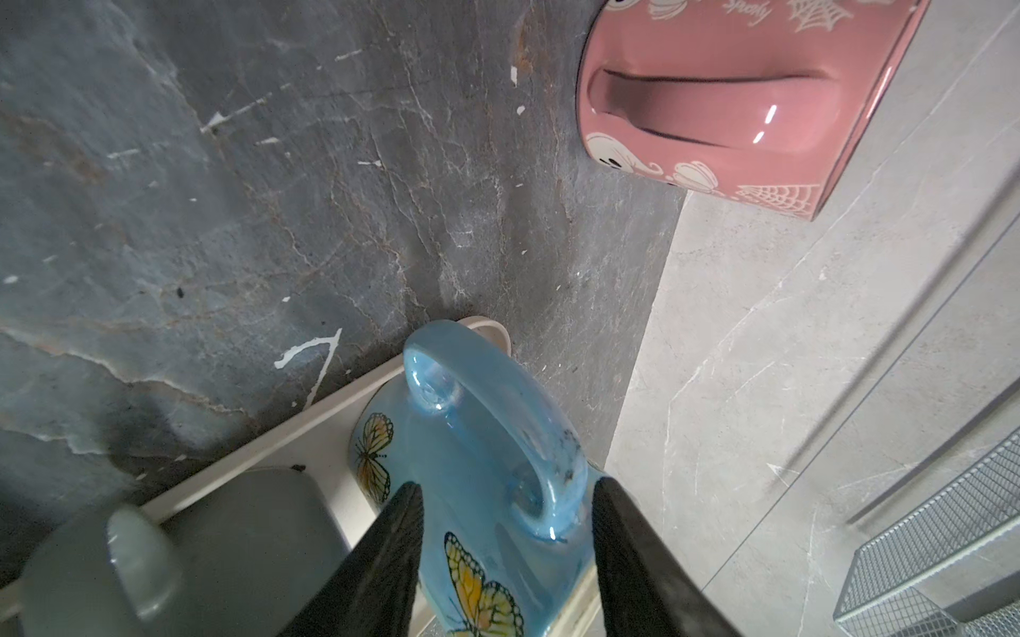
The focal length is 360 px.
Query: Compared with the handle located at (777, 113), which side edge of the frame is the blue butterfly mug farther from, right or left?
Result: Right
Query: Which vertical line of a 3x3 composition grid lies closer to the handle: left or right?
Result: Right
